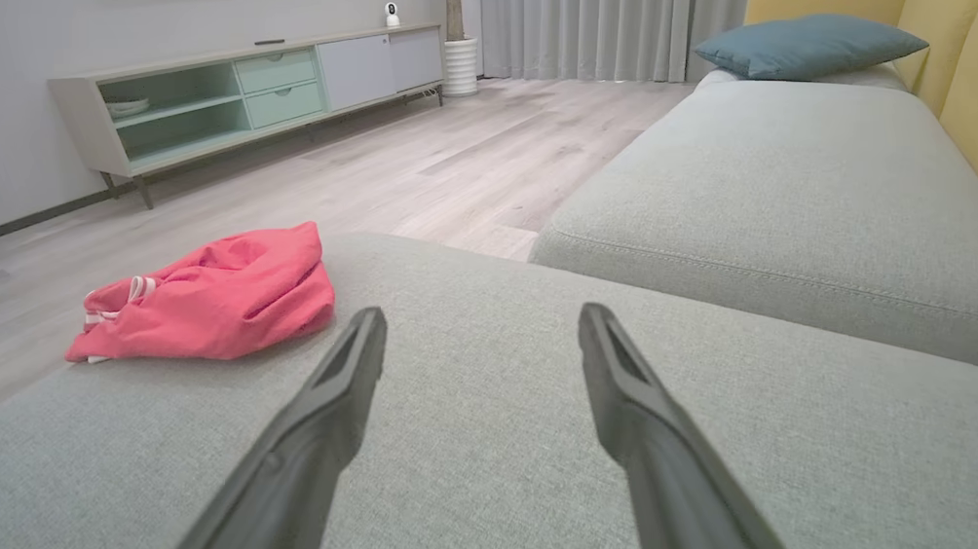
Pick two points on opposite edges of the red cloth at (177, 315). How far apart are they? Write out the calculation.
Actual size ≈ 23.9 cm
Opposite edges: (67, 352), (322, 267)
Size in pixels = √((322 - 67)² + (352 - 267)²) = 269 px
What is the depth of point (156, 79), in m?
1.971
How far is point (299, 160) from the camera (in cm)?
230.6
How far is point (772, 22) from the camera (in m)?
1.534
